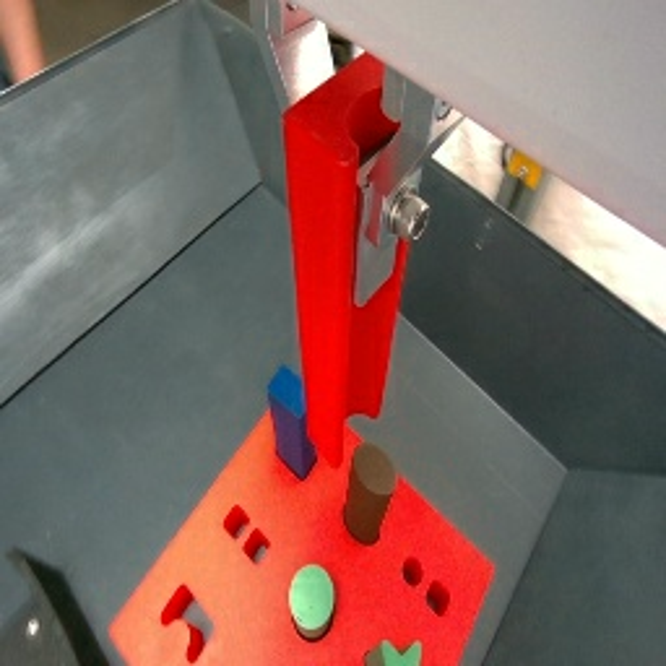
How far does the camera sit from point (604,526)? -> 36.9 cm
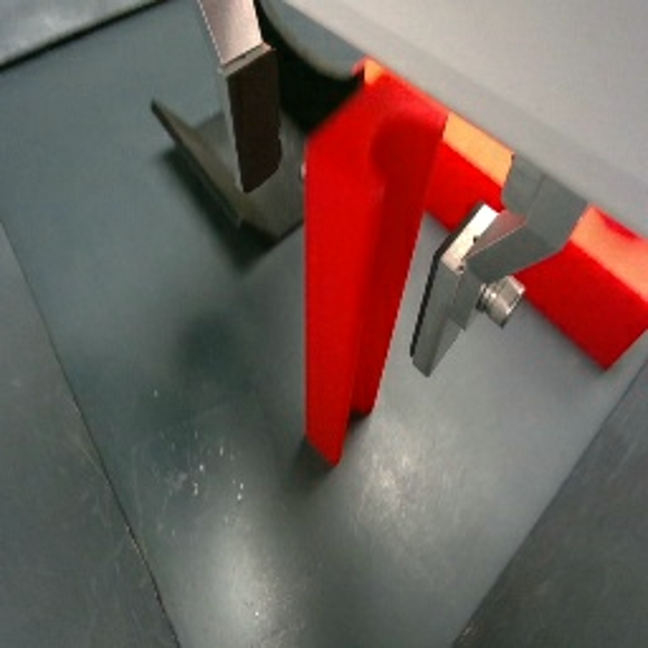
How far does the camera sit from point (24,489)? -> 17.8 cm
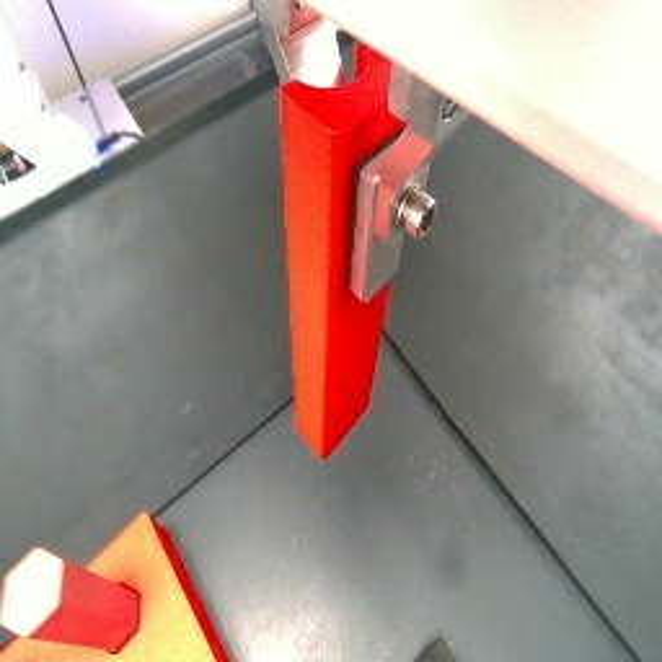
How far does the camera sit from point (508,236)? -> 37.2 cm
